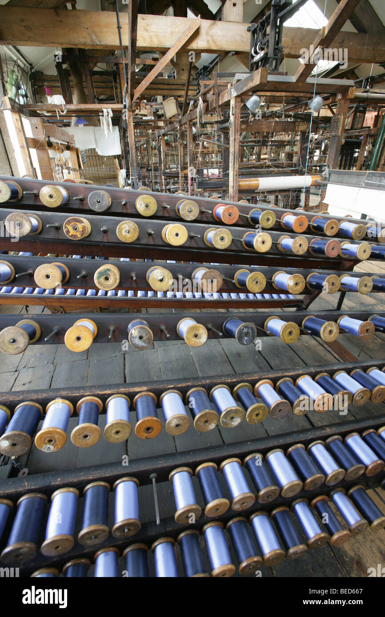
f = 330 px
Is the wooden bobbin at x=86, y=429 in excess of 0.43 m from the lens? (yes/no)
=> yes
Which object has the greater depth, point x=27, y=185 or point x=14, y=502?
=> point x=27, y=185
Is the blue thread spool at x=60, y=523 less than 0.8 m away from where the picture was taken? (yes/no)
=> yes
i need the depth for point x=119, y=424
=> 0.604 m
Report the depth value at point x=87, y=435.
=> 0.597 m
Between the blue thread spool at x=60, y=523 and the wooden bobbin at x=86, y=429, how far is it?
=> 0.142 m
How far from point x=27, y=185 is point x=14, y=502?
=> 0.706 m
